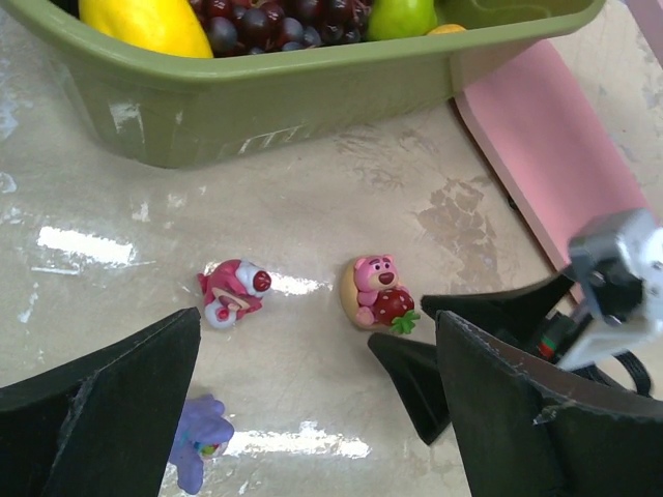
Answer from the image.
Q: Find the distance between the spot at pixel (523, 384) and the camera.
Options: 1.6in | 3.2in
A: 3.2in
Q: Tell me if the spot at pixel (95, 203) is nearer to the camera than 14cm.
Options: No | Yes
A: No
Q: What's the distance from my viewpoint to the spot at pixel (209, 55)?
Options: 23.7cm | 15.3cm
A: 23.7cm
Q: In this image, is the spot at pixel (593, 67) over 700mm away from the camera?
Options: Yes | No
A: No
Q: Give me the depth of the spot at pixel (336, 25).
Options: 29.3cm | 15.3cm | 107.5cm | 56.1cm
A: 29.3cm
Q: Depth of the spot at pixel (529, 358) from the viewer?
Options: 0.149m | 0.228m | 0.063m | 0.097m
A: 0.097m
